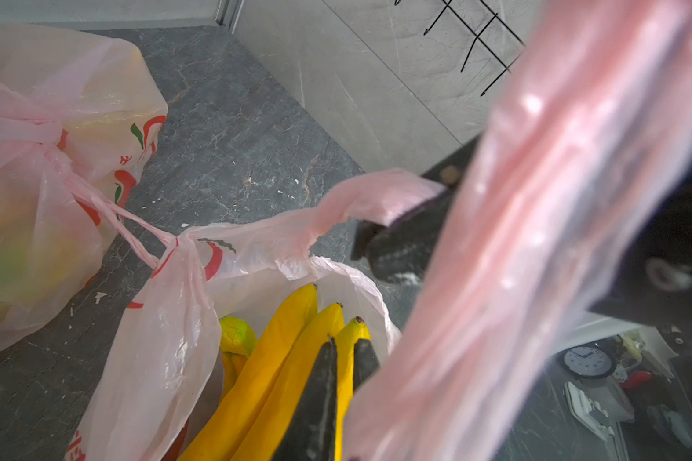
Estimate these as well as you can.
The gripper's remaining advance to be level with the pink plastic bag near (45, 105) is 17 centimeters.
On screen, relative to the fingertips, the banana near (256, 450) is lower.
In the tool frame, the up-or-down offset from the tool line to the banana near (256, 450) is 4 centimeters down.
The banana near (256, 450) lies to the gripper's left.
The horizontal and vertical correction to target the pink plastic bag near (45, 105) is 23 centimeters to the left and 4 centimeters up.
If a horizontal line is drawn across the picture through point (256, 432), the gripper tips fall above it.
